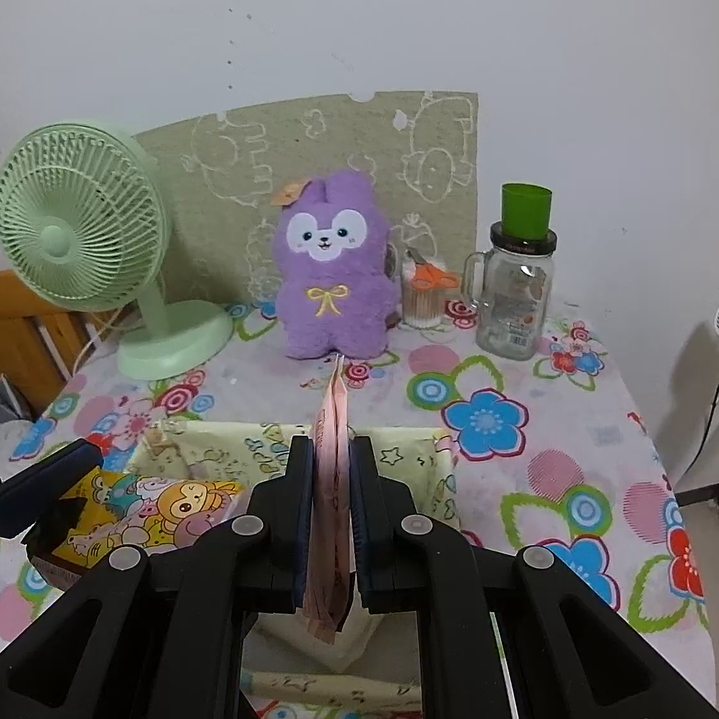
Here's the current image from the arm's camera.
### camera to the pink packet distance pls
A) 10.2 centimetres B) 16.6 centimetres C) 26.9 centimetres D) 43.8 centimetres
A

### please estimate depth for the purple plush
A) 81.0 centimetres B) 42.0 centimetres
B

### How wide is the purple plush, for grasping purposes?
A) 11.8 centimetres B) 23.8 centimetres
A

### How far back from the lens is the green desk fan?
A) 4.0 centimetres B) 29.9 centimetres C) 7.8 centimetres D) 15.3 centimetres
B

